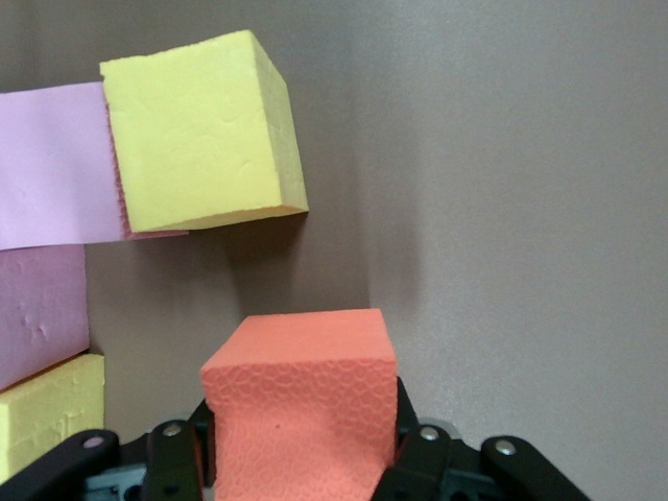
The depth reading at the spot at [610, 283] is 20cm.
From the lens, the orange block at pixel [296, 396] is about 12cm away.
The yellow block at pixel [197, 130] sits 15cm from the camera.
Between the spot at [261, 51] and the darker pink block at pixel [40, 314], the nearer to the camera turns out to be the spot at [261, 51].
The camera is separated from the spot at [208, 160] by 15cm.
